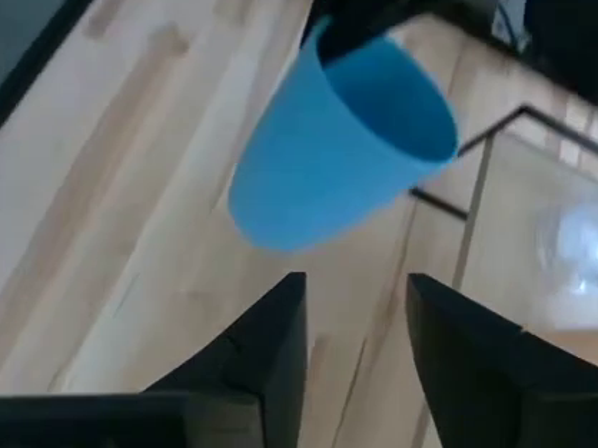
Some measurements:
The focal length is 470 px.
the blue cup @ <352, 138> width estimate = 6cm
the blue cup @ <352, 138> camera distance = 17cm
